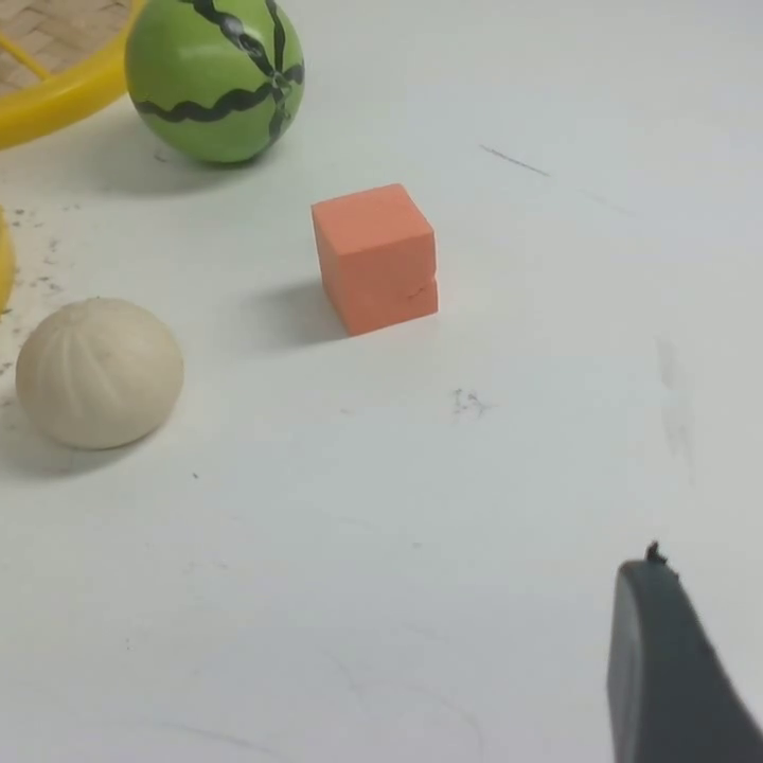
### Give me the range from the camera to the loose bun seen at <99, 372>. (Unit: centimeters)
It's roughly 28.2 cm from the lens.

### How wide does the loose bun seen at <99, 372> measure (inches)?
Approximately 1.9 in.

